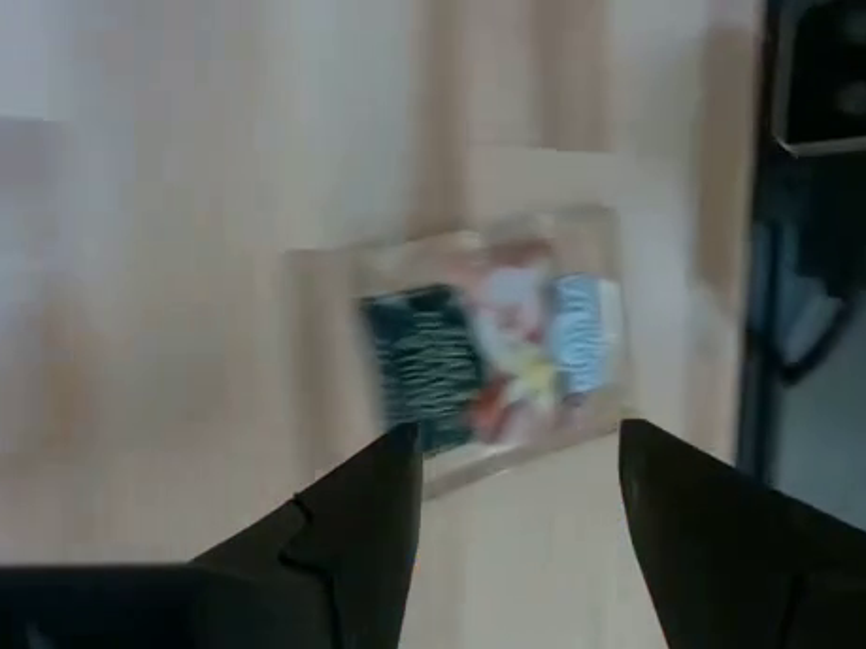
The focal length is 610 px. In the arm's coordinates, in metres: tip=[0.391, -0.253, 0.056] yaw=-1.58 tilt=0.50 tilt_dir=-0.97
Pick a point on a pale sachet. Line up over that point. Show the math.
Pale sachet: at (489, 353)
Spot straight below the gripper: (423, 406)
Offset right in the picture ≈ 0.019 m
Offset up in the picture ≈ 0.013 m
Picture right, in the arm's axes = (cos(yaw), sin(yaw)) = (cos(-1.58), sin(-1.58)) = (-0.009, -1.000)
Picture up, in the arm's axes = (-sin(yaw), cos(yaw)) = (1.000, -0.009)
Move = offset right × picture right + offset up × picture up = 0.019 × (-0.009, -1.000) + 0.013 × (1.000, -0.009) = (0.013, -0.019) m
Goal = tip + move = (0.391, -0.253) + (0.013, -0.019) = (0.404, -0.272) m
Length of the move = √(0.013² + (-0.019)²) = 0.023 m
Lined up before the move (within 0.02 m)? 0.023 ≥ 0.02, so no
